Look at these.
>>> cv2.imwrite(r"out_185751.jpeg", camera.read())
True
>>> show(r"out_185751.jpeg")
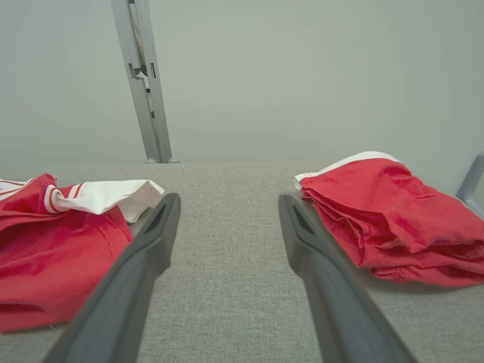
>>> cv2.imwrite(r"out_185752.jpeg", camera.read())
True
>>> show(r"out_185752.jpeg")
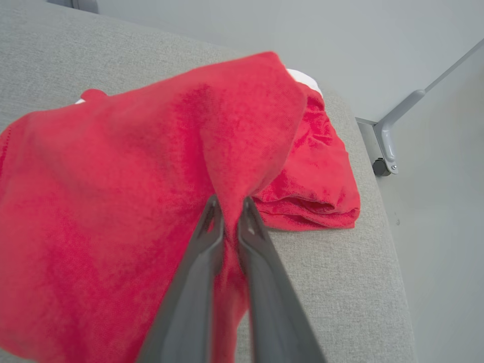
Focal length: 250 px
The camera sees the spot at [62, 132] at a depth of 5.0 inches.
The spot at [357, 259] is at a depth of 10.3 inches.
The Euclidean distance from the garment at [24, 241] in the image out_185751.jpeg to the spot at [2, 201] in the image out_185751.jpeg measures 2.2 inches.
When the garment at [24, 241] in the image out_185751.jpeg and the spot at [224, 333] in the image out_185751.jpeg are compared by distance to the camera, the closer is the spot at [224, 333] in the image out_185751.jpeg.
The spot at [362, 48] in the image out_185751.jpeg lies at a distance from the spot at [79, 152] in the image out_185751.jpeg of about 32.4 inches.
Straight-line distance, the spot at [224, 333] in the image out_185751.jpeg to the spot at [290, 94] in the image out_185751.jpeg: 23.9 inches.
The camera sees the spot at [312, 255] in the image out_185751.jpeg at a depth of 3.1 inches.
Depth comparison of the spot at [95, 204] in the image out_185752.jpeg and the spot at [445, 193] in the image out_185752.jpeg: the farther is the spot at [445, 193] in the image out_185752.jpeg.
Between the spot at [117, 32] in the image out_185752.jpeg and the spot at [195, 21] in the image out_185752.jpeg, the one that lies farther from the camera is the spot at [195, 21] in the image out_185752.jpeg.
